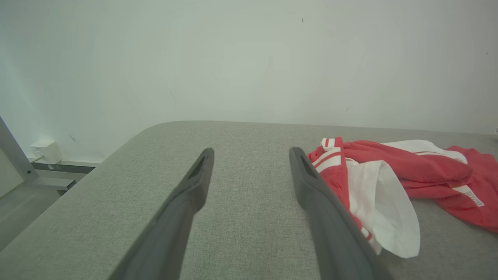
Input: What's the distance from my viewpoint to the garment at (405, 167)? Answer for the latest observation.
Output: 240 mm
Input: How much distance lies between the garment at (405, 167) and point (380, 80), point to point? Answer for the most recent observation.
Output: 453 mm
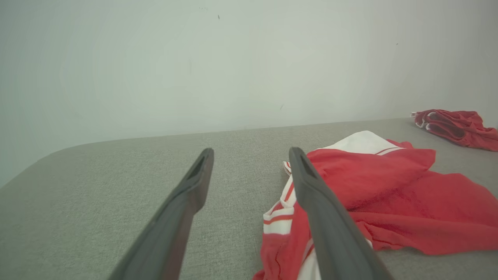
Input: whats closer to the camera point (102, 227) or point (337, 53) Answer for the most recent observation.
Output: Point (102, 227)
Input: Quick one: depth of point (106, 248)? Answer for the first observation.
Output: 200 mm
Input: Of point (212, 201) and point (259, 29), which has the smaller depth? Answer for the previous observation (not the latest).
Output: Point (212, 201)
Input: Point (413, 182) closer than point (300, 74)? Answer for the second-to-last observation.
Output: Yes
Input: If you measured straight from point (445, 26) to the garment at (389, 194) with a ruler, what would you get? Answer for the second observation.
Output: 797 mm
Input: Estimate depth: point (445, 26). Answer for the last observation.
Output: 608 mm
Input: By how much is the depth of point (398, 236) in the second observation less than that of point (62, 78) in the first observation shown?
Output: 431 mm
